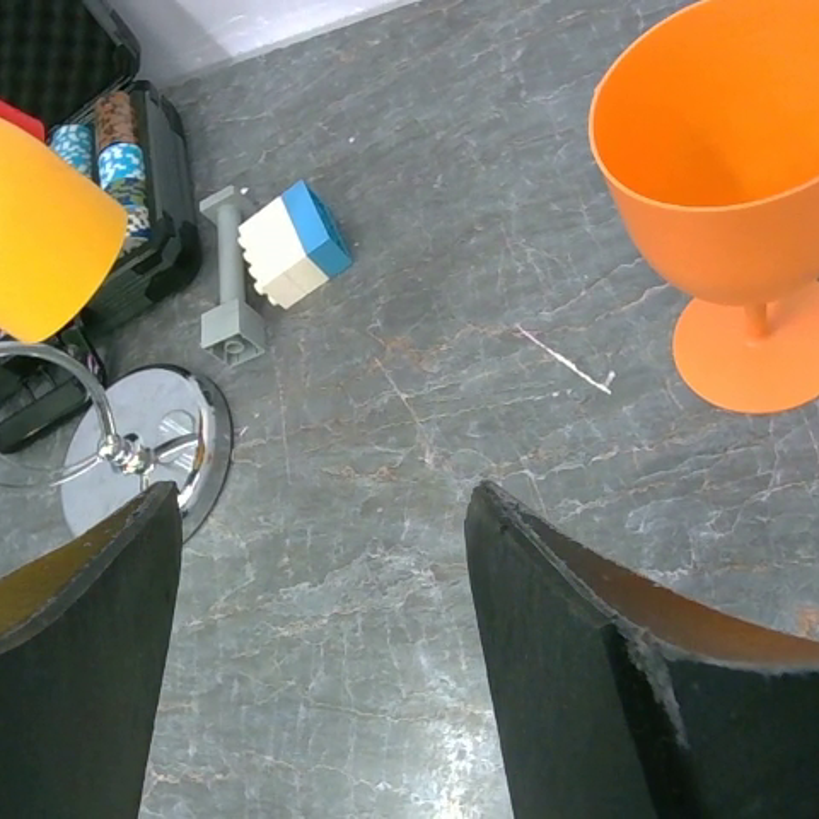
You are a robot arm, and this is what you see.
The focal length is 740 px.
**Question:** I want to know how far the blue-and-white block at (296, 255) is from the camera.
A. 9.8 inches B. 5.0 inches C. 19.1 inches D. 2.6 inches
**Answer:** C

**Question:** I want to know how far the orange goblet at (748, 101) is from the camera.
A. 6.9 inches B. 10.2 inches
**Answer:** B

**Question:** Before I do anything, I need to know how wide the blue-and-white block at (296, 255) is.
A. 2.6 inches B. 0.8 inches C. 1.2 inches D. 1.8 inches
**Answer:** A

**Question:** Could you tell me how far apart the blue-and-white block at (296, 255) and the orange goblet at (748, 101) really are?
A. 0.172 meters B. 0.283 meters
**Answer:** B

